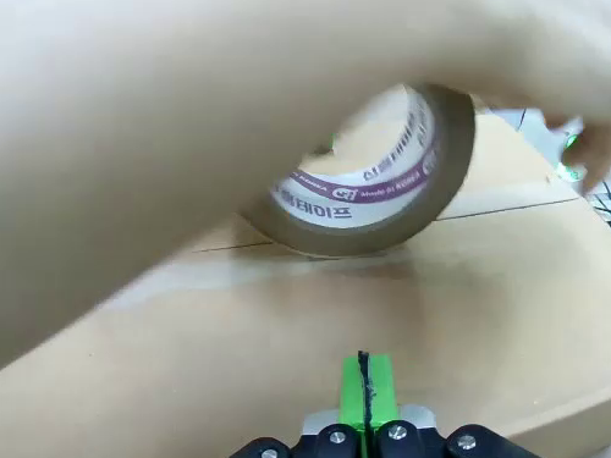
Query: what depth is the shut box near 306,337 at
Result: 18.5 cm.
Query: Estimate depth: the point at 12,106.
Result: 6.6 cm.
Query: The point at 504,248 — depth?
Result: 21.8 cm.
Query: Is the point at 202,287 nearer the camera than the point at 551,150, or is it the reverse?
Result: The point at 202,287.
